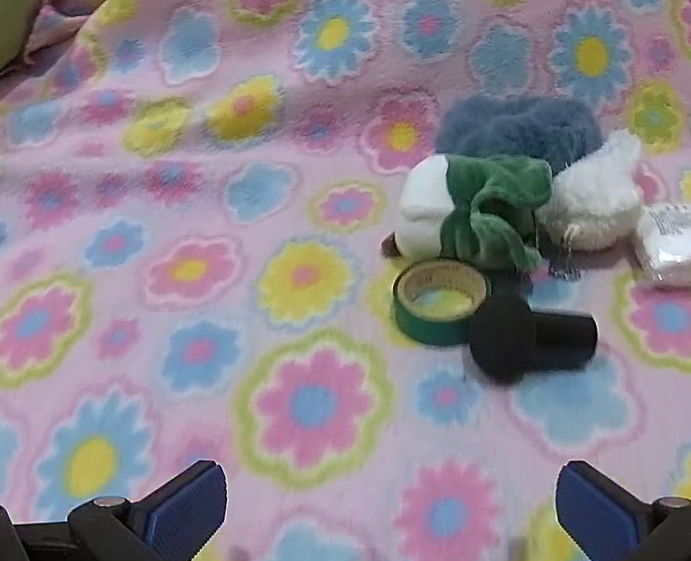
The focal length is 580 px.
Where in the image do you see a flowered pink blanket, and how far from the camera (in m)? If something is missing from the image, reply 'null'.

[120, 234], 0.349 meters

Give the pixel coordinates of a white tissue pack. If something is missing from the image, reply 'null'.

[683, 245]

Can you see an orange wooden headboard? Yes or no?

No.

